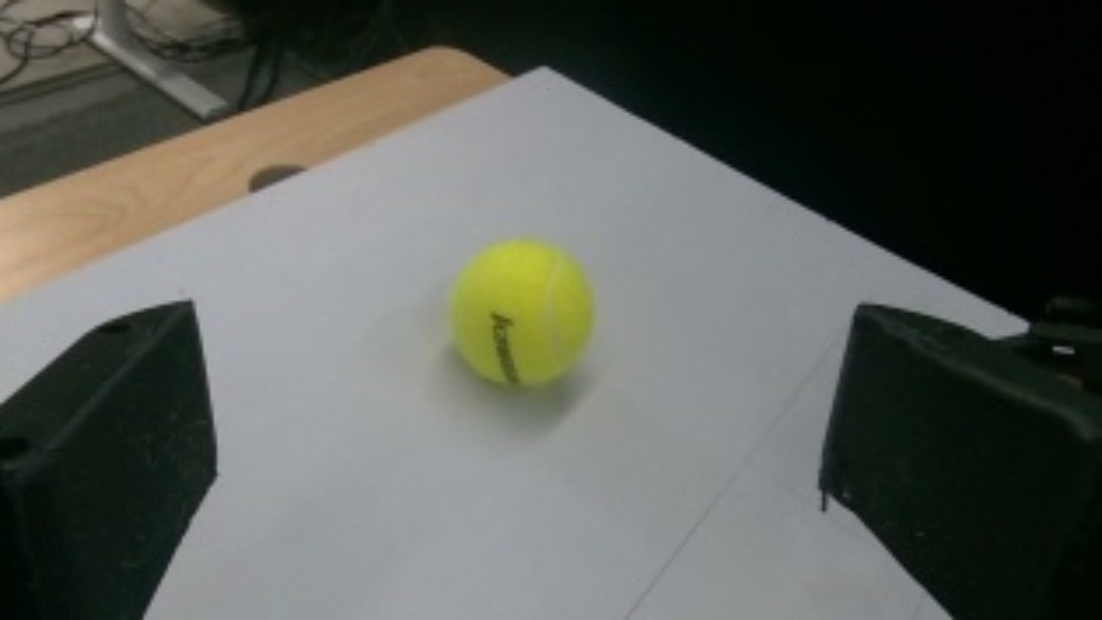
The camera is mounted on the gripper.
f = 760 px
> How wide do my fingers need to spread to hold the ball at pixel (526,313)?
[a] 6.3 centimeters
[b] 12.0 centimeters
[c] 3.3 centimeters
a
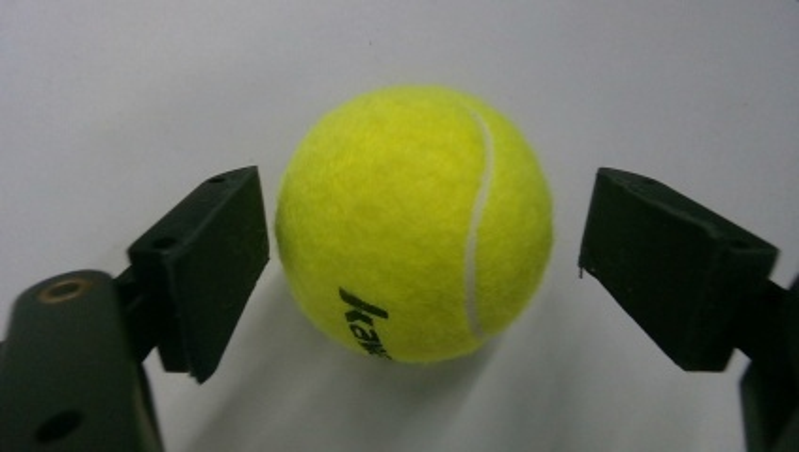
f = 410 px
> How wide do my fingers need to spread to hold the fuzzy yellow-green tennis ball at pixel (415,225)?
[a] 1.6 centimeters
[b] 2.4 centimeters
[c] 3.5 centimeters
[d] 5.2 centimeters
d
